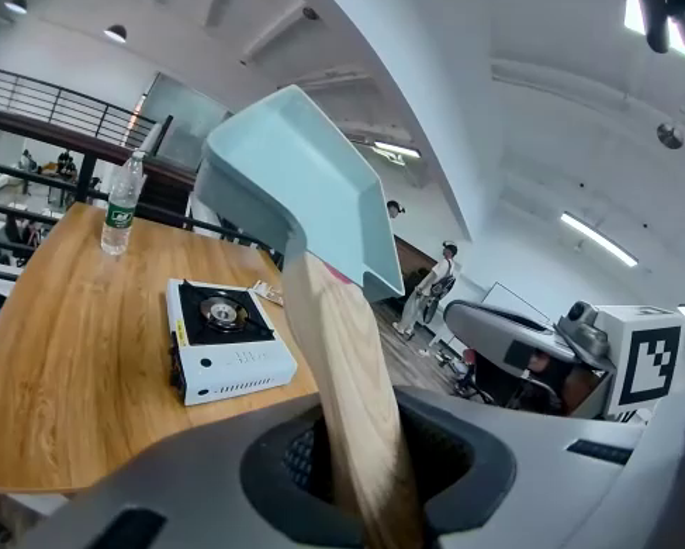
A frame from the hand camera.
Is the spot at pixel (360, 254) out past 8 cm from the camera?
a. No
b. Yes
b. Yes
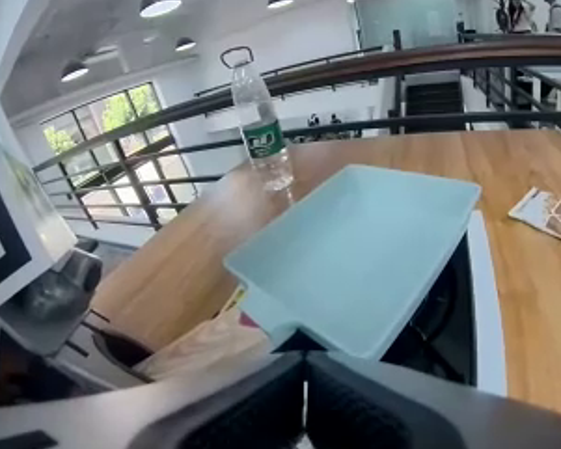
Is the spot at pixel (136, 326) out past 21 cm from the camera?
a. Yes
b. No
a. Yes
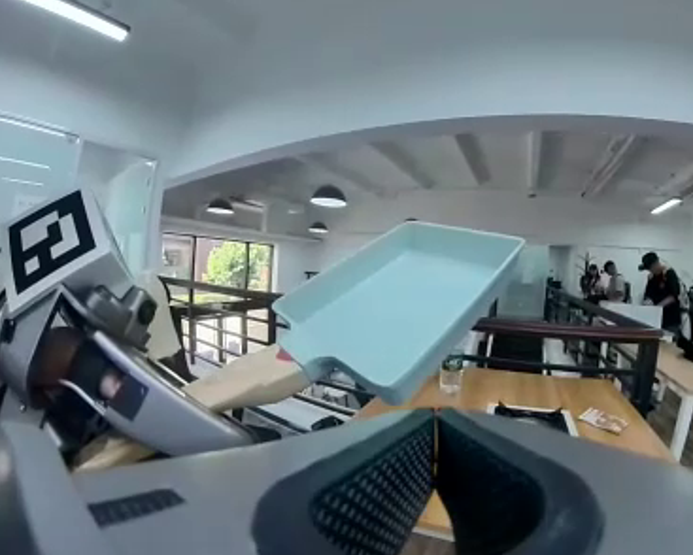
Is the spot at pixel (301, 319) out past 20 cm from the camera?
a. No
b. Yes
b. Yes
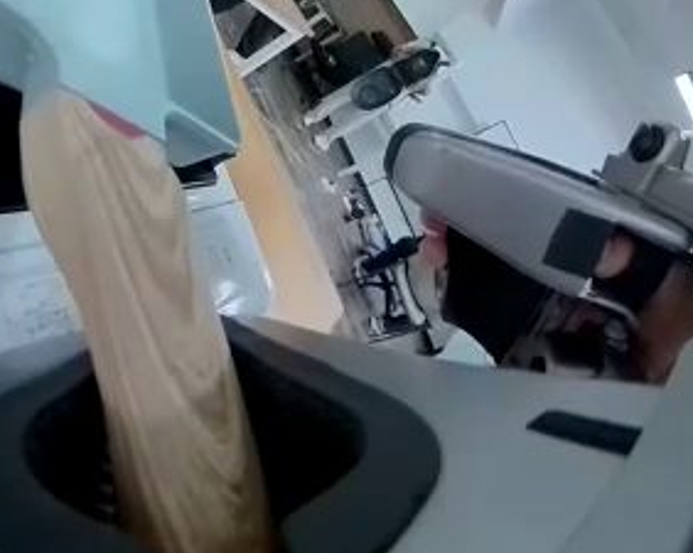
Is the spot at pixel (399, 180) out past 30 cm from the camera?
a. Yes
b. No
b. No
